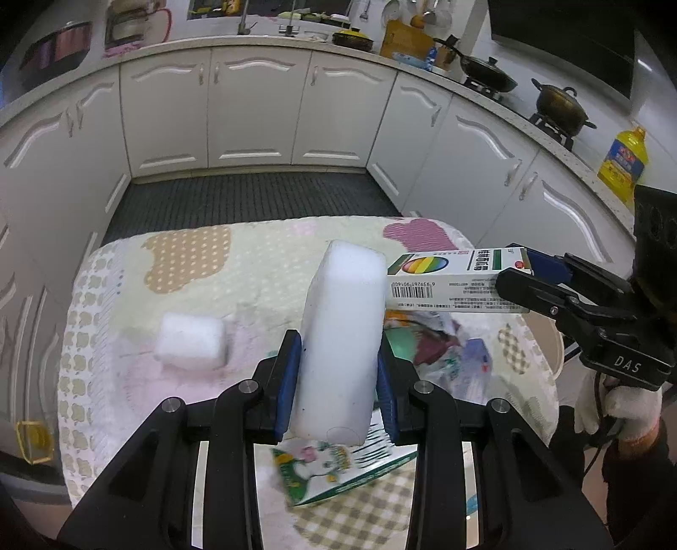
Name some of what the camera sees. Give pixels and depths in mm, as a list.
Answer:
- dark floor mat [254,199]: 1165 mm
- green printed box [339,470]: 137 mm
- cloth-covered table [191,271]: 254 mm
- long white foam block [341,339]: 99 mm

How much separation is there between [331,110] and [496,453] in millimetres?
1432

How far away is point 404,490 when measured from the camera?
15.8cm

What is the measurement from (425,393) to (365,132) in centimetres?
150.9

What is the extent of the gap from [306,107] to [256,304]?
122.4 cm

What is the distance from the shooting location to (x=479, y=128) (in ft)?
2.355

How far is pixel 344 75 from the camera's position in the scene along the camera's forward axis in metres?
1.006

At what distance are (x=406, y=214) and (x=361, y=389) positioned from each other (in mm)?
1229

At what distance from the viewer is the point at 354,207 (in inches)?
50.88

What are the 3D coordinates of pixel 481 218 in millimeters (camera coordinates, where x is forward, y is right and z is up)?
(806, 519, 209)

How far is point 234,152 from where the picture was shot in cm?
118.2

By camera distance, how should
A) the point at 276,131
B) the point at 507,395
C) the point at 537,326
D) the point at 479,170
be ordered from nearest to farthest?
1. the point at 507,395
2. the point at 537,326
3. the point at 479,170
4. the point at 276,131

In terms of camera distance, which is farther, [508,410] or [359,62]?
[359,62]

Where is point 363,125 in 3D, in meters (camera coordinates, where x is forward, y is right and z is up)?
(1.269, 0.157, 0.845)

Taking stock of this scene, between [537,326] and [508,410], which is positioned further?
[537,326]

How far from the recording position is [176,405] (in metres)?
0.064

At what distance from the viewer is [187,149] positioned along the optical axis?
105.7 centimetres

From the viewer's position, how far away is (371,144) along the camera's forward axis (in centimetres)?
139.1
